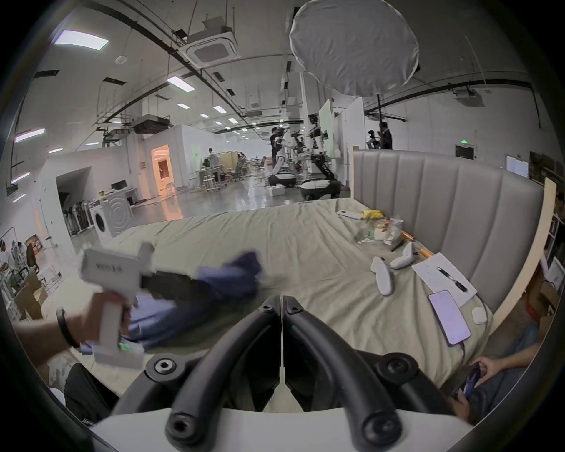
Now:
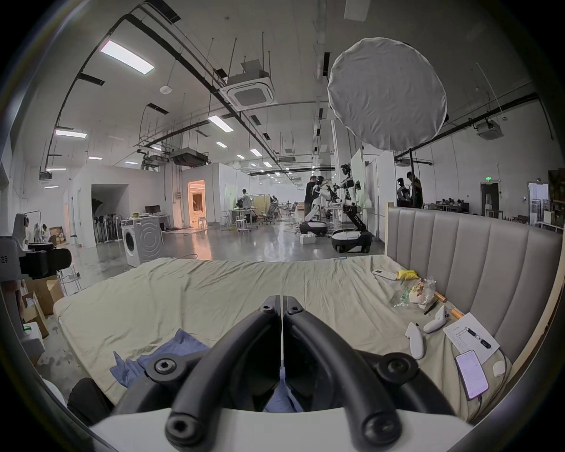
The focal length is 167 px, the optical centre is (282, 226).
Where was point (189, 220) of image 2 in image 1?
[157, 189]
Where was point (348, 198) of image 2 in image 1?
[315, 147]
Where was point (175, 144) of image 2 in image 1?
[135, 114]
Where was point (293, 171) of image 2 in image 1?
[260, 125]
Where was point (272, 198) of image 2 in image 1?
[239, 154]
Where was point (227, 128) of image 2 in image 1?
[188, 88]
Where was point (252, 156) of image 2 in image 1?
[216, 114]
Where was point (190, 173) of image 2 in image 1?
[153, 140]
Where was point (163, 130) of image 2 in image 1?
[121, 101]
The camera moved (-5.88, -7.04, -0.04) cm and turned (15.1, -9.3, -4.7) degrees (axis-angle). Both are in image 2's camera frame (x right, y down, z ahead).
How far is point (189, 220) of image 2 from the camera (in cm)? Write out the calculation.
Same point in image 1: (157, 189)
Lens distortion: too large to triangulate
Depth ≈ 710.0 cm
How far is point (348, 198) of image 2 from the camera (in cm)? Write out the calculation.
Same point in image 1: (315, 147)
Lens distortion: too large to triangulate
Depth ≈ 265.7 cm
